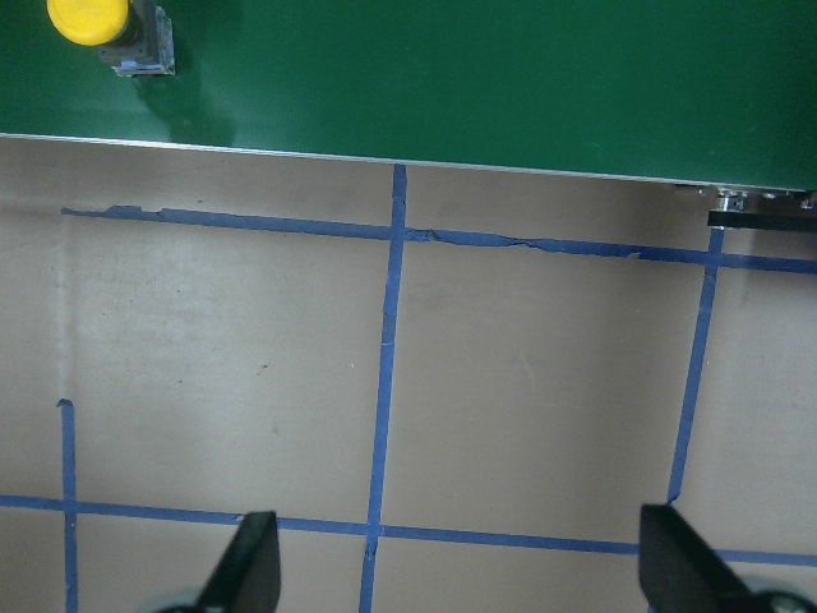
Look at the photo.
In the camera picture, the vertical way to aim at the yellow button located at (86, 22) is up.
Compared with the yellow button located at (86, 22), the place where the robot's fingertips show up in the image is lower.
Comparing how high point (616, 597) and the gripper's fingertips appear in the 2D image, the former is lower.
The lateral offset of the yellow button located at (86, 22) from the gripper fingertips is 175 millimeters to the left.
